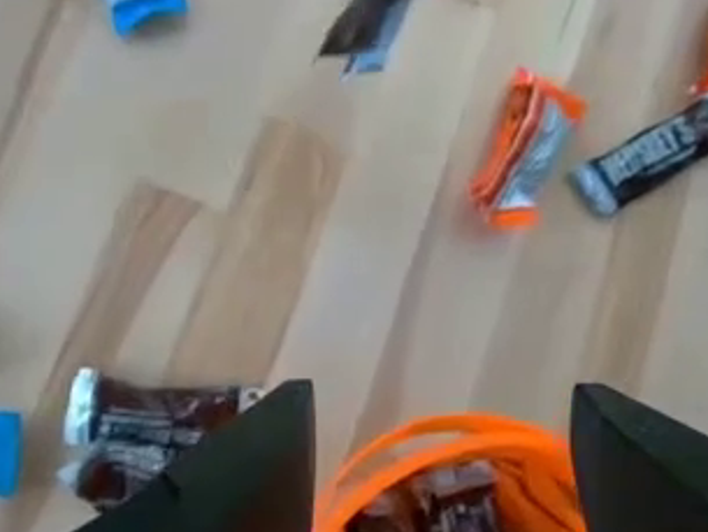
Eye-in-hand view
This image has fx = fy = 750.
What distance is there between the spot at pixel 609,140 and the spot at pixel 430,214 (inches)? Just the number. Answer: 4.0
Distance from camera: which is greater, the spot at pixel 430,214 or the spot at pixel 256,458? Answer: spot at pixel 430,214
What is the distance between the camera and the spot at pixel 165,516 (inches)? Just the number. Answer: 2.6
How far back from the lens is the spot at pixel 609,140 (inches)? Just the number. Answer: 14.6
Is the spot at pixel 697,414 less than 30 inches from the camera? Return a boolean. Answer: True
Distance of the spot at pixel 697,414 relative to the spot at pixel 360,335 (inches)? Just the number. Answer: 6.8
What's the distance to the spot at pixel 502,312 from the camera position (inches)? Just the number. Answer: 13.9
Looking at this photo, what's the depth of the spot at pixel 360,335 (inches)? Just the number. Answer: 13.4
